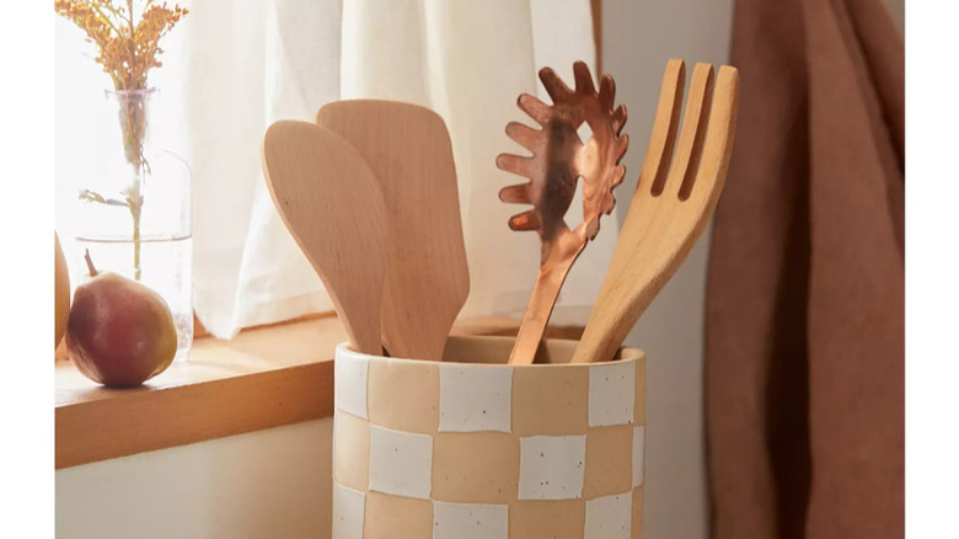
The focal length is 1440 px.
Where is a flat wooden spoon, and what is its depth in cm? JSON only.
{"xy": [412, 218], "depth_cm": 75.8}
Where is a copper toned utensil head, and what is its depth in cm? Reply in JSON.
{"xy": [561, 182], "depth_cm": 74.7}
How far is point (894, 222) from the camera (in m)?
0.947
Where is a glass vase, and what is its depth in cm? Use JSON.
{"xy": [138, 209], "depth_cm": 75.3}
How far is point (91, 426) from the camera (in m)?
0.658
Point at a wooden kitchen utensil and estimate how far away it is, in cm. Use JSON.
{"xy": [665, 202], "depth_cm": 70.2}
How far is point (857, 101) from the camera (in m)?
0.951
